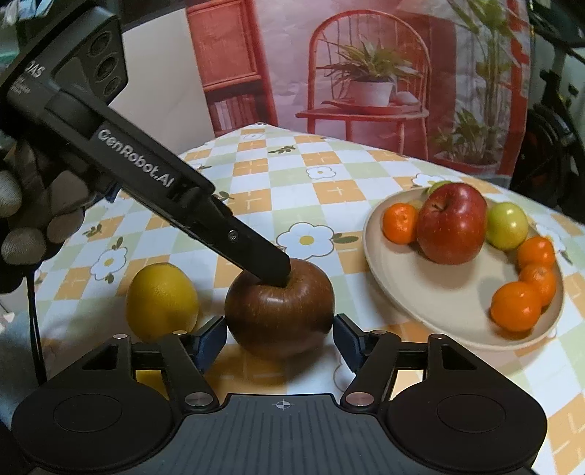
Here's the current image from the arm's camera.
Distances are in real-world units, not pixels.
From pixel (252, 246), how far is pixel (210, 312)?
10cm
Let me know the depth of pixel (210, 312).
21cm
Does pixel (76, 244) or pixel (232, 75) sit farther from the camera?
Pixel (232, 75)
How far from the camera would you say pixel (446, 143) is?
81cm
